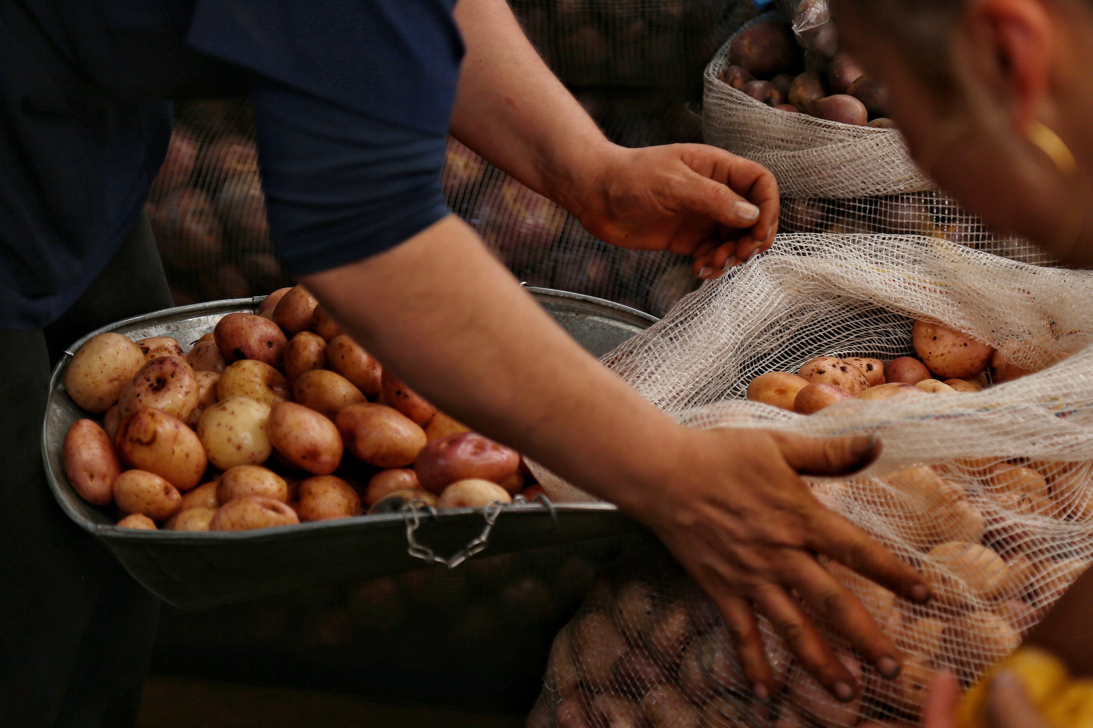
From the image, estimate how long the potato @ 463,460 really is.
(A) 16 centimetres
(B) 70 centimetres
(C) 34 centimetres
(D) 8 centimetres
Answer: D
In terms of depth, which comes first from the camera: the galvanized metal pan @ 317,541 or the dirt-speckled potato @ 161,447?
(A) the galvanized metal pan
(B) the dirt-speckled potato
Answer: A
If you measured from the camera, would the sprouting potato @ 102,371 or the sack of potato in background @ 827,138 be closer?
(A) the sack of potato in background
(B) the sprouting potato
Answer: B
